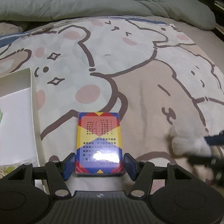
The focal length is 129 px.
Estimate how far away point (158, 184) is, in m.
0.15
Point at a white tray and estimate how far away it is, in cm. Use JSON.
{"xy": [34, 110], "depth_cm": 18.1}
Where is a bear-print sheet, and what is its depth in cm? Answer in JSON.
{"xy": [143, 89], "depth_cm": 23.2}
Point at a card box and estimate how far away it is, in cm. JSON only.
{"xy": [99, 143], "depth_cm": 15.6}
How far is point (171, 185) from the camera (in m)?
0.06
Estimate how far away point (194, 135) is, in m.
0.16
